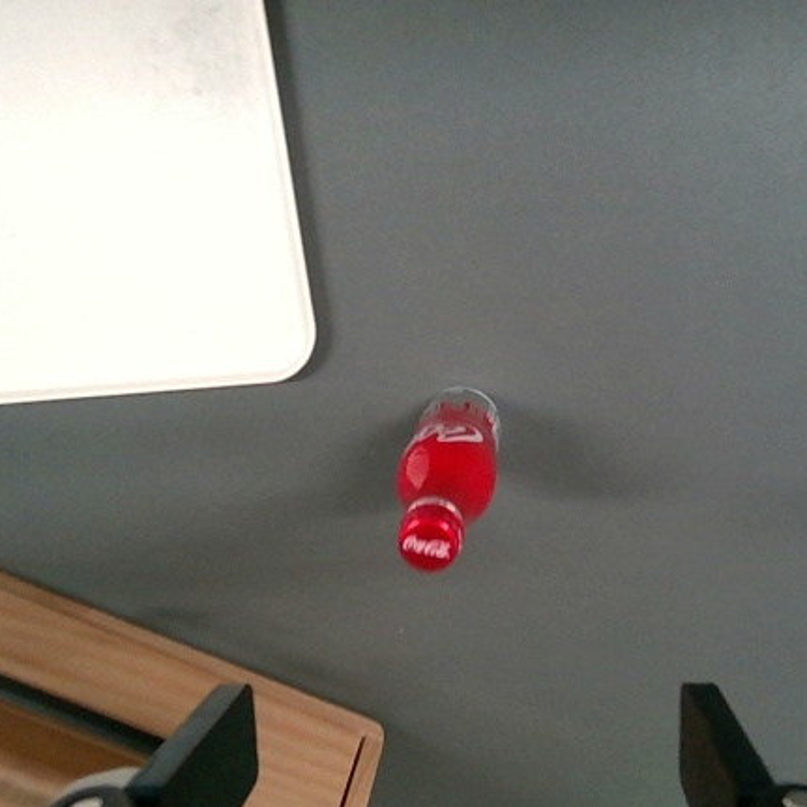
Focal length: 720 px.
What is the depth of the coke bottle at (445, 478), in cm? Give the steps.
Actual span ≈ 4.9 cm
Endpoints: (397, 475), (494, 483)
Span in pixels = √((494 - 397)² + (483 - 475)²) = 97 px
Depth = focal length · actual span / span in pixels = 720 · 4.9 / 97 = 36.4 cm
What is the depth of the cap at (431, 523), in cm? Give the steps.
Actual span ≈ 3.3 cm
Endpoints: (431, 497), (431, 570)
Span in pixels = 570 - 497 = 73 px
Depth = focal length · actual span / span in pixels = 720 · 3.3 / 73 = 32.5 cm
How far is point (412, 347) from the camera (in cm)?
46.5
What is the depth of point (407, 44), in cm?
41.0
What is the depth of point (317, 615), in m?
0.526
